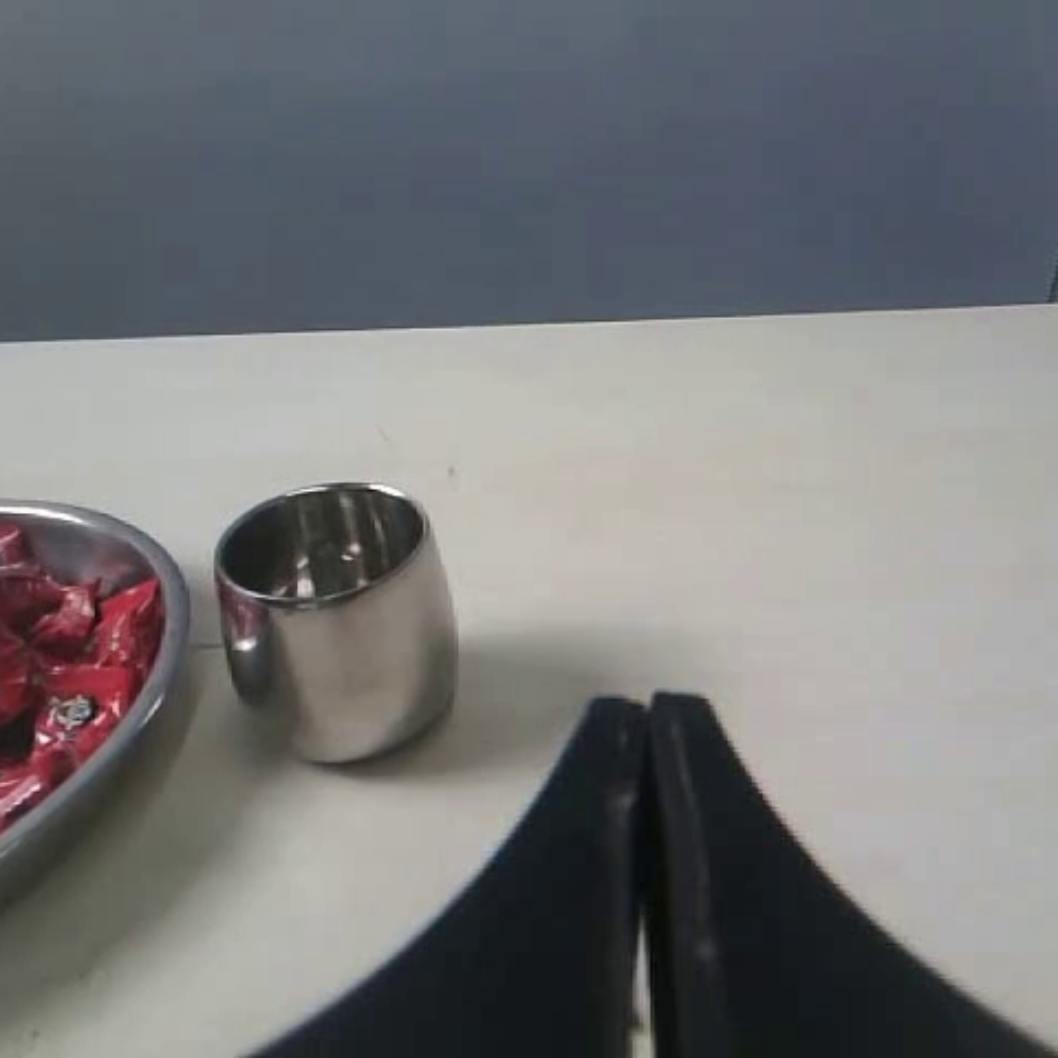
Operator: Tell me if the cup @ 338,622 would slide into a 0.095 m opening without touching the sides.
Robot: Yep.
Operator: Tell me how far into the scene the cup @ 338,622 sits, measured from the camera. (in meters)
Robot: Somewhere near 0.328 m.
